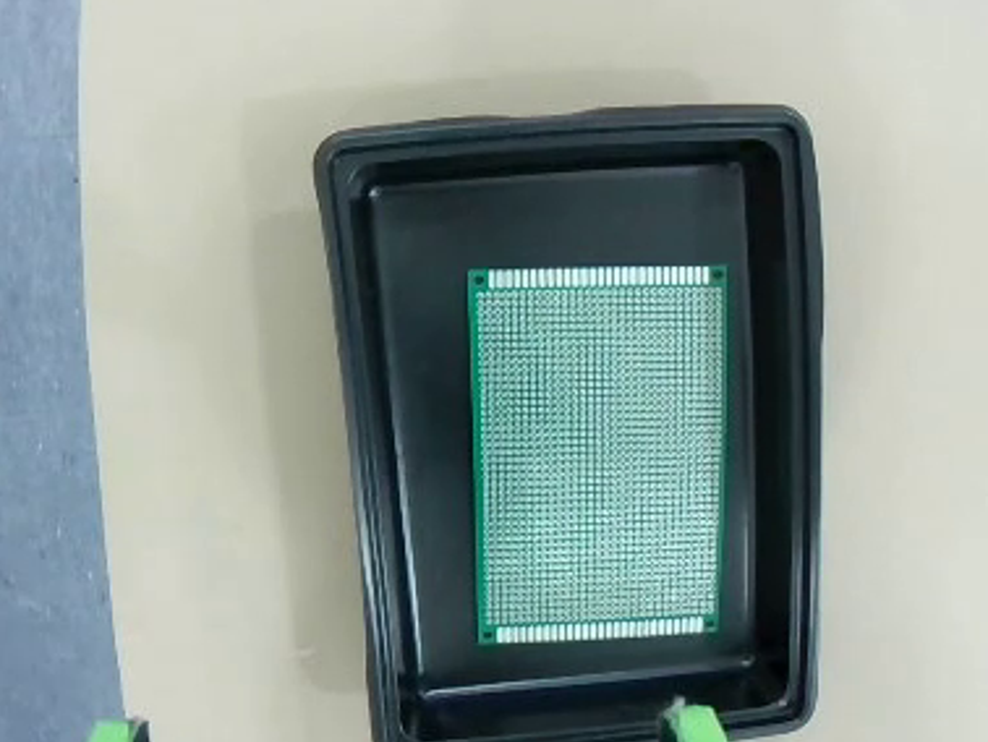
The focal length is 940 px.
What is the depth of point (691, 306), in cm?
27.3
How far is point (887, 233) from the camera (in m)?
0.268
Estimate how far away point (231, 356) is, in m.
0.284
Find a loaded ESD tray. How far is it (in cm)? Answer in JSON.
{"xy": [406, 461], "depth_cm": 28.6}
